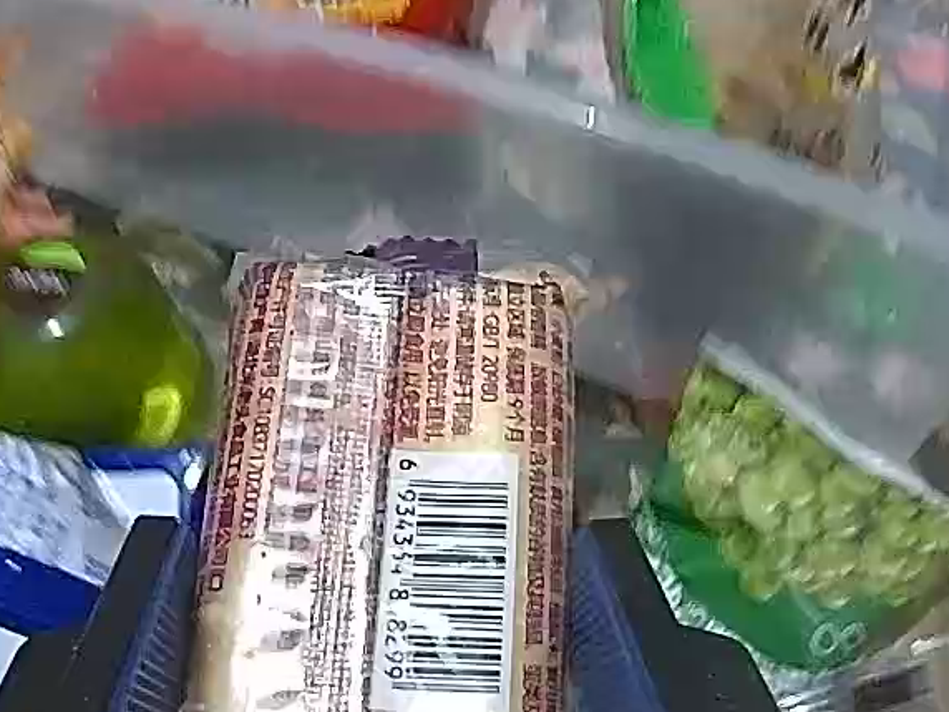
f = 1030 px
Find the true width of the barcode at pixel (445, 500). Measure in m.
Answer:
0.014 m
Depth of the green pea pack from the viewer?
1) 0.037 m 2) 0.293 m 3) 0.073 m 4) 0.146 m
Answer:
4) 0.146 m
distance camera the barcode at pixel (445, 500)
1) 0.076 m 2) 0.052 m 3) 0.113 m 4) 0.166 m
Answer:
3) 0.113 m
